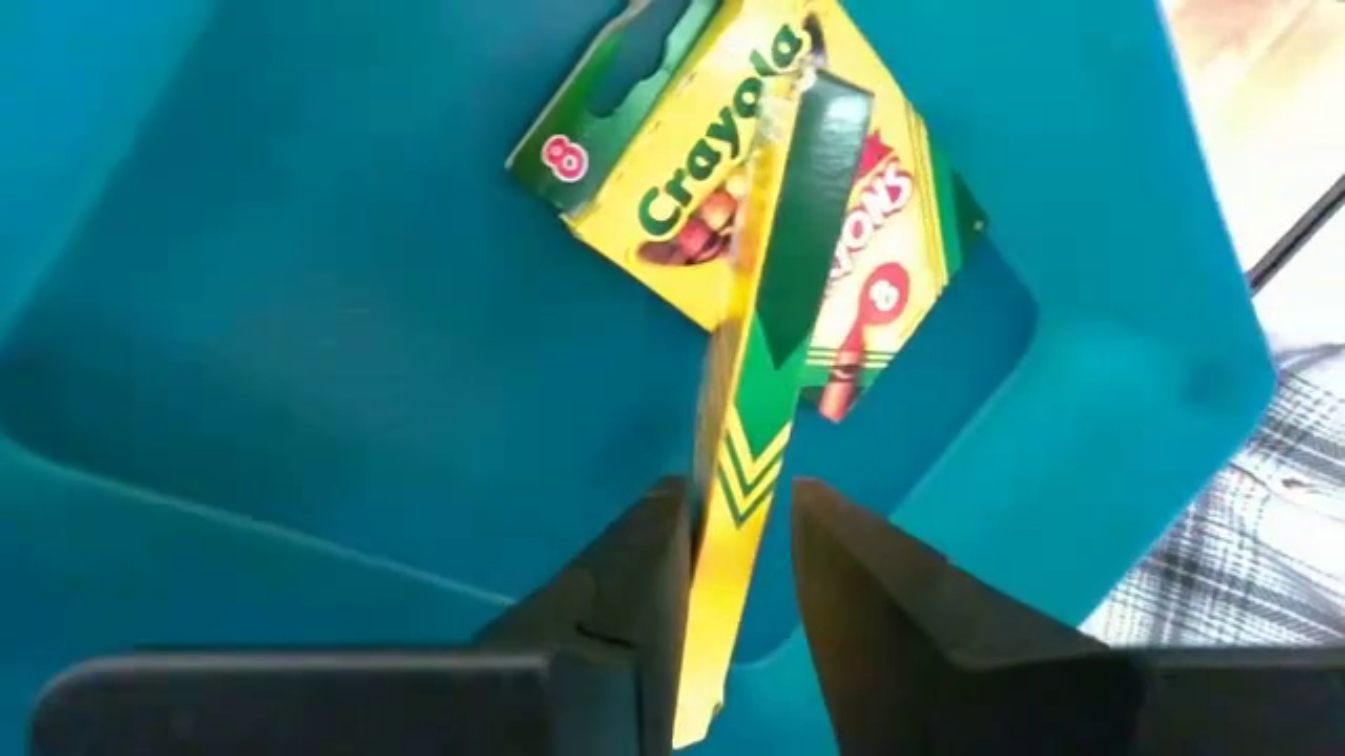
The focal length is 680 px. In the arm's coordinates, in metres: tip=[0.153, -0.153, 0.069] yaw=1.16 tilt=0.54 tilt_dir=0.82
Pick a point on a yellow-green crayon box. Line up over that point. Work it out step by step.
Yellow-green crayon box: at (740, 400)
Spot straight below the gripper: (578, 337)
Error right in the picture ≈ -0.005 m (measured in the arm's xy plane; from this camera angle, the point appears right of the landing spot)
Error up in the picture ≈ 0.024 m (measured in the arm's xy plane; from this camera angle, the point appears below the landing spot)
Picture right, in the arm's axes = (cos(yaw), sin(yaw)) = (cos(1.16), sin(1.16)) = (0.399, 0.917)
Picture up, in the arm's axes = (-sin(yaw), cos(yaw)) = (-0.917, 0.399)
Move = error right × picture right + error up × picture up = -0.005 × (0.399, 0.917) + 0.024 × (-0.917, 0.399) = (-0.024, 0.005) m
New position = tip + move = (0.153, -0.153) + (-0.024, 0.005) = (0.129, -0.148) m
Length of the move = √((-0.024)² + 0.005²) = 0.025 m
Lined up before the move (within 0.02 m)? 0.025 ≥ 0.02, so no
